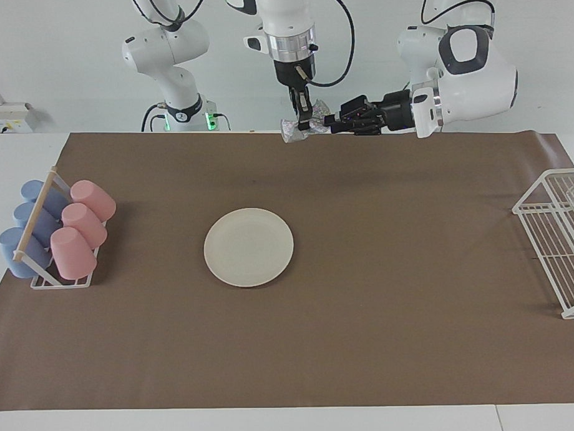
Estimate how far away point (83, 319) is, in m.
0.880
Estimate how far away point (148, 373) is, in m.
0.815
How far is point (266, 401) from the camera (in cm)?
78.7
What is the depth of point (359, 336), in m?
0.869
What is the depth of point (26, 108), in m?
1.870
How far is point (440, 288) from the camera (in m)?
0.942
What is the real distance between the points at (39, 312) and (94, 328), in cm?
14.1
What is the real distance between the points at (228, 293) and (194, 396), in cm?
23.0
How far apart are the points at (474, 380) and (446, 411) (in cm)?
9.4
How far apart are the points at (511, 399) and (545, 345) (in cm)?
16.0
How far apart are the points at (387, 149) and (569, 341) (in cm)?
68.6
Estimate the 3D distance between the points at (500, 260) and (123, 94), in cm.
175.9
